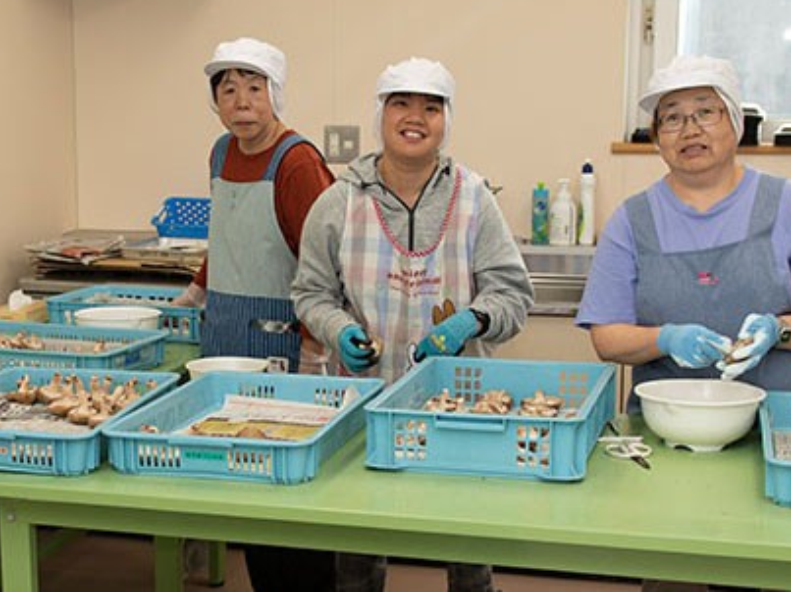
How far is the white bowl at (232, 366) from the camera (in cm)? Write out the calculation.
Edge pixels: (187, 369), (268, 361)
Physical size ≈ 17.4 cm
Size in pixels = √((268 − 187)² + (369 − 361)²) = 81 px
Focal length ≈ 1100 px
Distance from the camera = focal length × physical size ÷ size in pixels = 1100 × 17.4 ÷ 81 = 236.3 cm
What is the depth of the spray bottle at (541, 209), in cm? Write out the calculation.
Edge pixels: (540, 181), (540, 245)
Physical size ≈ 21.4 cm
Size in pixels = 245 − 181 = 64 px
Distance from the camera = focal length × physical size ÷ size in pixels = 1100 × 21.4 ÷ 64 = 367.8 cm
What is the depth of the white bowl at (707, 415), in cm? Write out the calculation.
Edge pixels: (634, 393), (766, 393)
Physical size ≈ 22.7 cm
Size in pixels = 766 − 634 = 132 px
Distance from the camera = focal length × physical size ÷ size in pixels = 1100 × 22.7 ÷ 132 = 189.2 cm
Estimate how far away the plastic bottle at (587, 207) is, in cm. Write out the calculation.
Edge pixels: (587, 159), (586, 246)
Physical size ≈ 28.7 cm
Size in pixels = √((587 − 586)² + (246 − 159)²) = 87 px
Distance from the camera = focal length × physical size ÷ size in pixels = 1100 × 28.7 ÷ 87 = 362.9 cm
